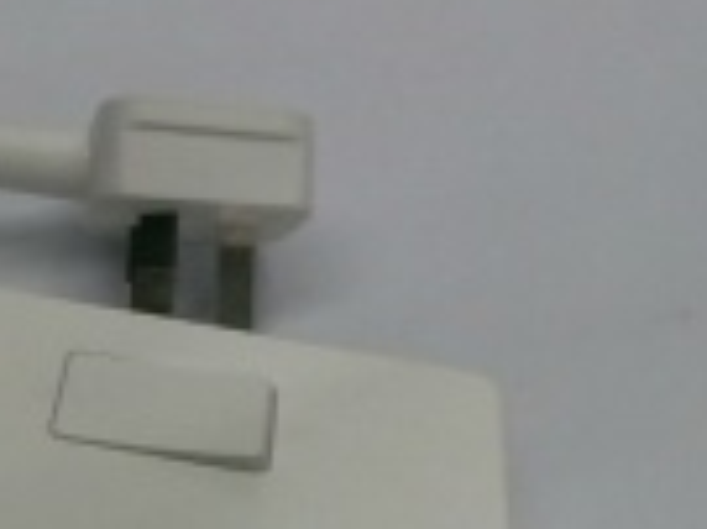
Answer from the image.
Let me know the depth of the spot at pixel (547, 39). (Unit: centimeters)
26.7 centimeters
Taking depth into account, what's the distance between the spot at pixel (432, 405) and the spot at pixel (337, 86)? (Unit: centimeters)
9.4 centimeters
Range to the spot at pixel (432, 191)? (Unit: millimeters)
229 millimeters
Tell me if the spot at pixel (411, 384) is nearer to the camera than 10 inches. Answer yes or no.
Yes
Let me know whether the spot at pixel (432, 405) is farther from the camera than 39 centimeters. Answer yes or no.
No
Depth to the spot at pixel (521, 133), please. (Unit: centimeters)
24.6 centimeters
